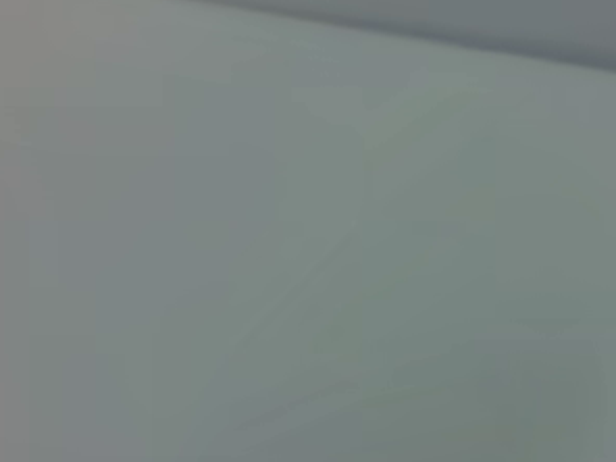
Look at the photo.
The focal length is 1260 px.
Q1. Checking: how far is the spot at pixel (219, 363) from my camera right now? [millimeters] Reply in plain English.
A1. Relative to the camera, the spot at pixel (219, 363) sits at a depth of 401 mm.

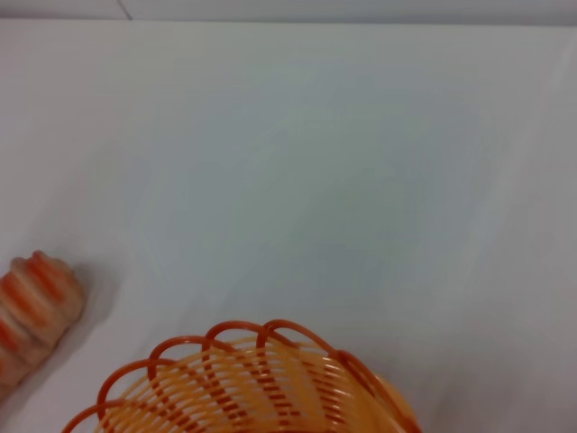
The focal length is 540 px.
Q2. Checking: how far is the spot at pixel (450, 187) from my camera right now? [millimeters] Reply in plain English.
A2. Relative to the camera, the spot at pixel (450, 187) sits at a depth of 316 mm.

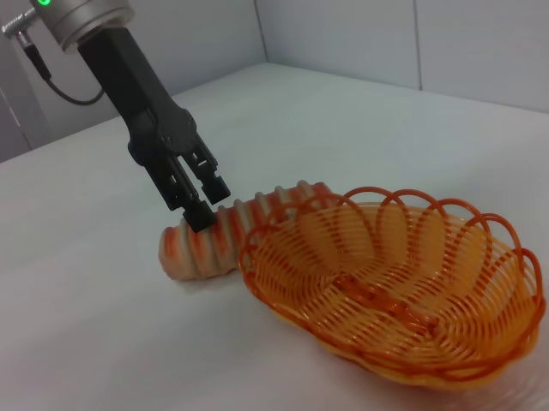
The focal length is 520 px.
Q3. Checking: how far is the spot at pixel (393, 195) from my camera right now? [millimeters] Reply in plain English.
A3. Relative to the camera, the spot at pixel (393, 195) sits at a depth of 369 mm.

